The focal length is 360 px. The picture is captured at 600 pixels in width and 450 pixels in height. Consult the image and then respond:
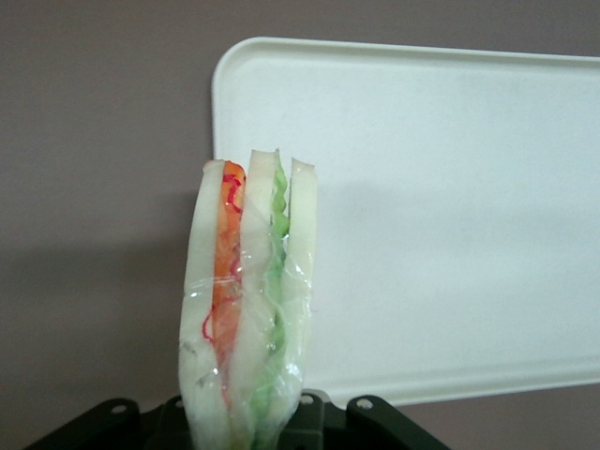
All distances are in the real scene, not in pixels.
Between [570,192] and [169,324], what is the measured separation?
1.108 feet

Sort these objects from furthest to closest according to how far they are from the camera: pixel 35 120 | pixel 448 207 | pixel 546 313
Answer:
1. pixel 546 313
2. pixel 448 207
3. pixel 35 120

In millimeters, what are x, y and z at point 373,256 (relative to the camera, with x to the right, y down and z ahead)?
(54, 20, 278)

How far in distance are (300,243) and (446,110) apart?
0.727ft

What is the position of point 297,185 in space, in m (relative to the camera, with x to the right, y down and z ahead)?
(-0.002, -0.015, 0.124)

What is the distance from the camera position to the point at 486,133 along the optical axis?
0.939 ft

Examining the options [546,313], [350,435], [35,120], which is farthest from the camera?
[546,313]

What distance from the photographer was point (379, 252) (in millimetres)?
278

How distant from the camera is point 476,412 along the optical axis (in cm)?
30.4

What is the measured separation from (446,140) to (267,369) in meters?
0.244

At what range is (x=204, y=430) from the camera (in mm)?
92

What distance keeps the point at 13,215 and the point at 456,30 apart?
34.1cm

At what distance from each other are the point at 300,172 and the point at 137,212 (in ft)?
0.547

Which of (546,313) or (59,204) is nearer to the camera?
(59,204)

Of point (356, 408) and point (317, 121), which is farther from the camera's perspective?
point (317, 121)

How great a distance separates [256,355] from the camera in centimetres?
10.0

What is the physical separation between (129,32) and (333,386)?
11.46 inches

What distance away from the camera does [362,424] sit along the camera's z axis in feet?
0.331

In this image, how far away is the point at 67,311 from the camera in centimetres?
24.8

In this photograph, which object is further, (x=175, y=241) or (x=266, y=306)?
(x=175, y=241)

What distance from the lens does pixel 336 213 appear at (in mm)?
270

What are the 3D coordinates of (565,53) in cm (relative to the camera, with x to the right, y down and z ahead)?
(21.2, -14.2, 29.2)

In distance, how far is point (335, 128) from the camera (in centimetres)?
26.6
